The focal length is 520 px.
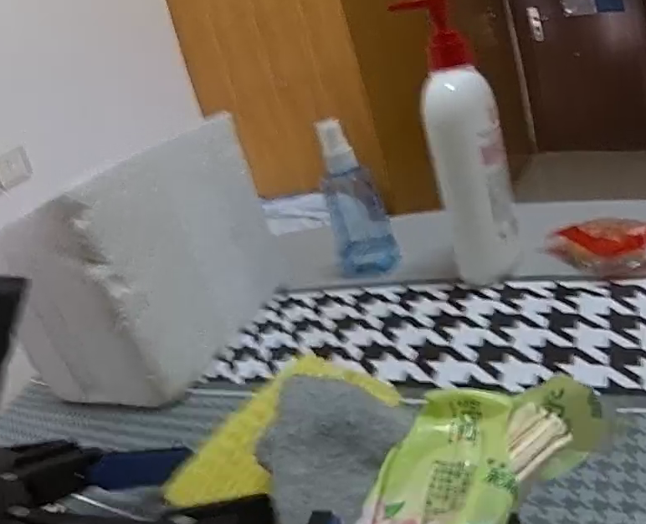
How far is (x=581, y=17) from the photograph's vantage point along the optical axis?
298.6 cm

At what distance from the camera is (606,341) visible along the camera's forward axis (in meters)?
0.241

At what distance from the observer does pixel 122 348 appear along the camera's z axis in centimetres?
31.3

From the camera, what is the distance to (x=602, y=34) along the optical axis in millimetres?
2964

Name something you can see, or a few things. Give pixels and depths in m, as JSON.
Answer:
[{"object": "sock", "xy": [330, 453], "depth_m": 0.190}]

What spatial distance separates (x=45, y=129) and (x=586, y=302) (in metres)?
1.339

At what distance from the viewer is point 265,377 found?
0.322m

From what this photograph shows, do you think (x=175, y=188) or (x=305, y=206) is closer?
(x=175, y=188)

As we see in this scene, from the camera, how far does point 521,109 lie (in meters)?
3.304

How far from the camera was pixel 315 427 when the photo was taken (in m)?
0.193

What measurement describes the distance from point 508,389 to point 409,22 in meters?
1.743

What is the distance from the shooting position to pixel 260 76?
4.999ft

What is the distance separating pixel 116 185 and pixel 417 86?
5.227ft

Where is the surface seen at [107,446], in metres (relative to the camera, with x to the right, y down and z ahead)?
(-0.152, 0.115, 0.313)

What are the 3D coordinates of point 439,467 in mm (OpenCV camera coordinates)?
(27, 48, 112)

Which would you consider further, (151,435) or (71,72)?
(71,72)

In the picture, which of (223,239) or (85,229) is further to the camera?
(223,239)

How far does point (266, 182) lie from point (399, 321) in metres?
1.425
